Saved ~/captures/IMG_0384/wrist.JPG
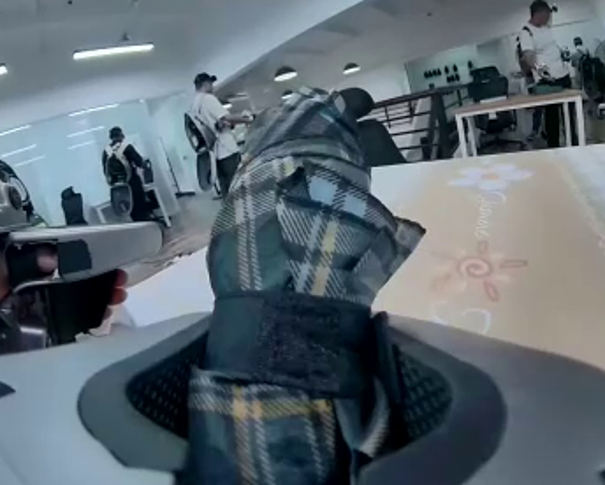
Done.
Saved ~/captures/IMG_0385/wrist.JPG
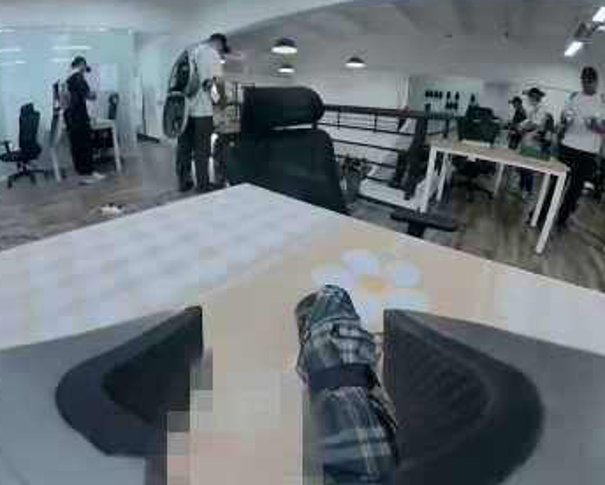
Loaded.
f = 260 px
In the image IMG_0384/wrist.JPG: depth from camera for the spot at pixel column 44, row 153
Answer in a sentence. The spot at pixel column 44, row 153 sits 10.8 feet from the camera.
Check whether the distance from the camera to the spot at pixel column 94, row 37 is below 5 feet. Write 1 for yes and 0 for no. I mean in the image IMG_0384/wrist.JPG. 0
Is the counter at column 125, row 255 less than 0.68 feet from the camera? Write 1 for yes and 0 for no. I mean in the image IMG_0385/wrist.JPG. 0
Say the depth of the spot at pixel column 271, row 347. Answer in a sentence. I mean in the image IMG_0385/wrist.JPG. The z-distance from the camera to the spot at pixel column 271, row 347 is 1.0 feet.
